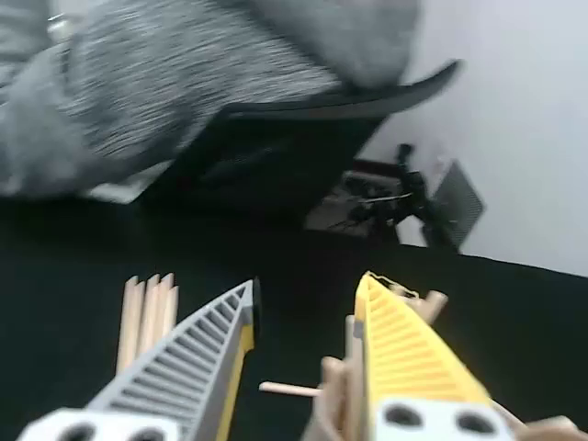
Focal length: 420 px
For this image, determine the depth of pixel (434, 178). I need it in inches. Round it.
58
Can you tell if pixel (396, 197) is more than 29 inches away from the camera? Return a boolean.
true
How far off is pixel (540, 288) from whoever took this picture (inches)? Round it.
21
If I'm looking through this camera, how far away is pixel (48, 392) (inches)? Round it.
13
Which is nearer to the camera, would you say: pixel (486, 248) or pixel (531, 231)?
pixel (531, 231)
